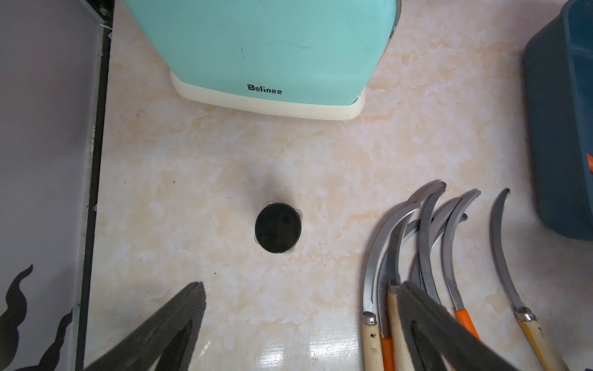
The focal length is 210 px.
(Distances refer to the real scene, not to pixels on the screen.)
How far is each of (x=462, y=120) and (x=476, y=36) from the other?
0.161 meters

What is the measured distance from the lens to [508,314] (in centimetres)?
29.2

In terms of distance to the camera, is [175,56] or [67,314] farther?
[67,314]

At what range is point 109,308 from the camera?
253mm

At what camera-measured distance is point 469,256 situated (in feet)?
0.991

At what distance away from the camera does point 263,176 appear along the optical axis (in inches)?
11.71

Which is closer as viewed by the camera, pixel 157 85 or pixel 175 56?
pixel 175 56

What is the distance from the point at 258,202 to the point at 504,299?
0.373 m

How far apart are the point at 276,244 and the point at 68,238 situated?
1.047 feet

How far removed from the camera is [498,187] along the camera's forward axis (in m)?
0.324

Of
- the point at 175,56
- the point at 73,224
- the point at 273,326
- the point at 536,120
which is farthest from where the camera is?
the point at 536,120

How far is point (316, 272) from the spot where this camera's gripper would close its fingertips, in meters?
0.200

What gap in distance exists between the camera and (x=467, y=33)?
37.3 cm

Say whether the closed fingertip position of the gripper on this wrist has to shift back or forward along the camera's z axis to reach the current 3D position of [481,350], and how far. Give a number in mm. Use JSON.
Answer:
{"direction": "back", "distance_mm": 36}

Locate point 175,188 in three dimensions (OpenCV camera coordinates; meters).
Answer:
(-0.169, 0.014, 0.285)

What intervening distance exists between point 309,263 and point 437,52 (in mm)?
394

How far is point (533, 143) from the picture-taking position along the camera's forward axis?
1.066ft

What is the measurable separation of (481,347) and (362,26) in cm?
19.6

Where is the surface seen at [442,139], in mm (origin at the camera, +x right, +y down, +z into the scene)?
(230, -57, 331)

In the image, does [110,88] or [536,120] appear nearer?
[110,88]

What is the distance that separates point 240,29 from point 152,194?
0.748ft

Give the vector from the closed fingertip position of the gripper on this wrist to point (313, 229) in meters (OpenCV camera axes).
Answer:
(0.021, 0.017, 0.195)

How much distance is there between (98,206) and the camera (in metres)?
0.272

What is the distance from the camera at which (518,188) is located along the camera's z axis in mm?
326

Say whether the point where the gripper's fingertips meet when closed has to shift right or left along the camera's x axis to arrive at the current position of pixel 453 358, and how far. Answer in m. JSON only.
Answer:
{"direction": "right", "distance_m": 0.047}

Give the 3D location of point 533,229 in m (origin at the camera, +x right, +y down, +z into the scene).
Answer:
(0.359, 0.075, 0.317)

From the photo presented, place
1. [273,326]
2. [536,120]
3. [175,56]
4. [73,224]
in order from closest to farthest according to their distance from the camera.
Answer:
1. [175,56]
2. [273,326]
3. [73,224]
4. [536,120]
